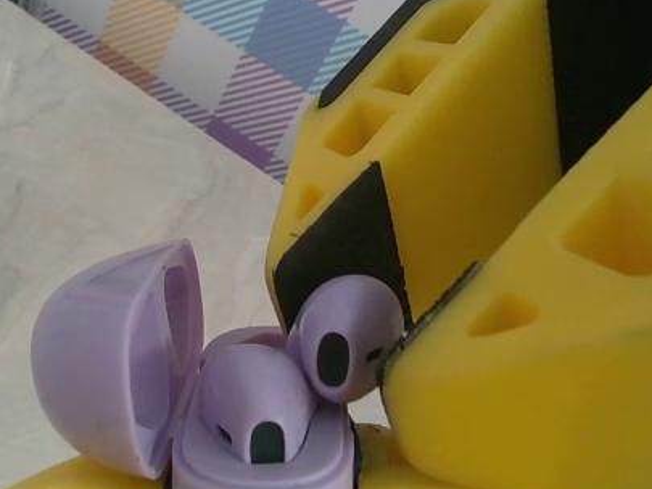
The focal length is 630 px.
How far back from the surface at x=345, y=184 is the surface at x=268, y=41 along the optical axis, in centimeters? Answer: 61.1 centimeters
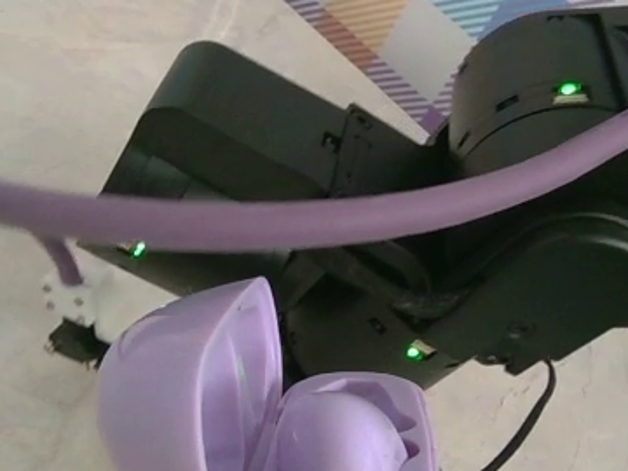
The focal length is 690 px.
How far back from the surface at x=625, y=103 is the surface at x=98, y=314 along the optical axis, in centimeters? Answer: 11.4 centimeters
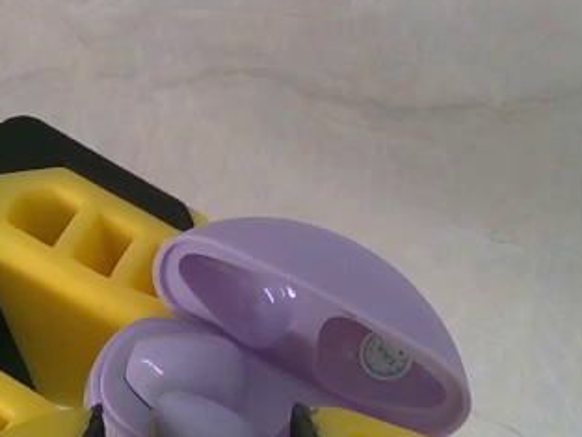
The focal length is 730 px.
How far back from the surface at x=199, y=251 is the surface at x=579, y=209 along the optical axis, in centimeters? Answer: 26.4 centimeters
